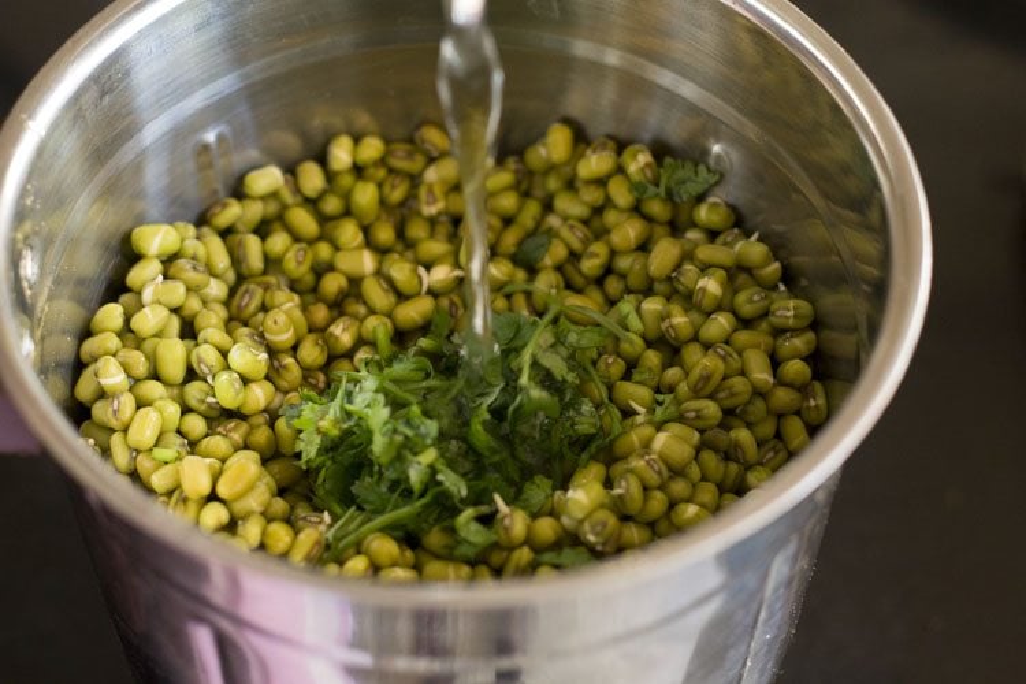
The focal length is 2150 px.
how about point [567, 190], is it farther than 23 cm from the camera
Yes

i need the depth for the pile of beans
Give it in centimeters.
32.3 cm

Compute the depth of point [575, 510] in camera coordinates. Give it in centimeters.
28.4 cm

